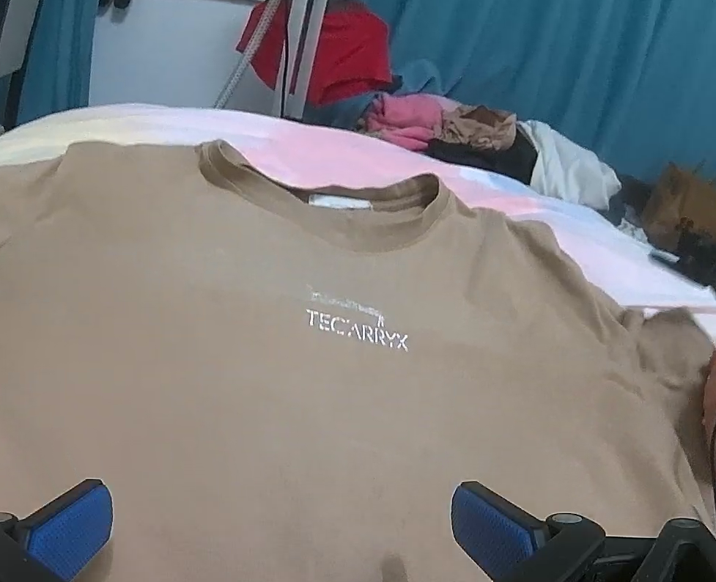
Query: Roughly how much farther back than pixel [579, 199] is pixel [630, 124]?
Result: Roughly 0.43 meters.
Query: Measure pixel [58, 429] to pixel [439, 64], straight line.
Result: Roughly 1.64 meters.
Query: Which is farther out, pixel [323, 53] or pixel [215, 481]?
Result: Pixel [323, 53].
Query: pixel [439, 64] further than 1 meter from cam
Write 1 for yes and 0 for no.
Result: 1
